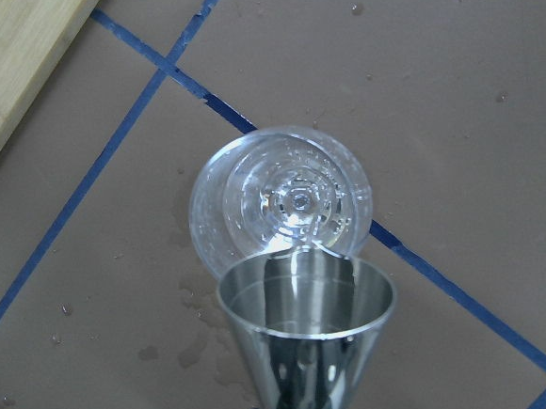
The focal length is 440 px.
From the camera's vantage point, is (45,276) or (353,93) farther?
(45,276)

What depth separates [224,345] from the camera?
0.374 m

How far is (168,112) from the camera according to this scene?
370mm

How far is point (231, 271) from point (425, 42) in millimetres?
244

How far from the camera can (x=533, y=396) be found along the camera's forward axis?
1.092 feet

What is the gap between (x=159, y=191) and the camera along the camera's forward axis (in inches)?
14.78

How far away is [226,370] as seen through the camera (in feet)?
1.232

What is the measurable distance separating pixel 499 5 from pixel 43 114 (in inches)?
15.11

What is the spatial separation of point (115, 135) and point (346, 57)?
8.11 inches

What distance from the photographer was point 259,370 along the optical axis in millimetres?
174

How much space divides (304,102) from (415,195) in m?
0.114

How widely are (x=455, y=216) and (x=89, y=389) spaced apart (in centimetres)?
35.1

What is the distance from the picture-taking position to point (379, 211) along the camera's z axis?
34.5 cm

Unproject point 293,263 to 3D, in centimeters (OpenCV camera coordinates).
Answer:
(1.0, 2.8, 21.1)

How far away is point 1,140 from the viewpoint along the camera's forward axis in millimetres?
387

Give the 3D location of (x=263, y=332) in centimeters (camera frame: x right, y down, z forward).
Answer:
(-0.4, 4.8, 16.6)

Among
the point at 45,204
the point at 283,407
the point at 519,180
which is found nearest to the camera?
the point at 283,407

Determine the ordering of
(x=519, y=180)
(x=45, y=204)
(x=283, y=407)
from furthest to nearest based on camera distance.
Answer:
1. (x=45, y=204)
2. (x=519, y=180)
3. (x=283, y=407)

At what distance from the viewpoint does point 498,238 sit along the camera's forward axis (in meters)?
0.331

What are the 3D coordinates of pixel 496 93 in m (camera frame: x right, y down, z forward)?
(0.166, -0.082, 0.325)

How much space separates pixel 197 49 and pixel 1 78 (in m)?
0.175

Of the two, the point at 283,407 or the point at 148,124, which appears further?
the point at 148,124

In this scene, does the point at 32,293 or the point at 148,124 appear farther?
the point at 32,293
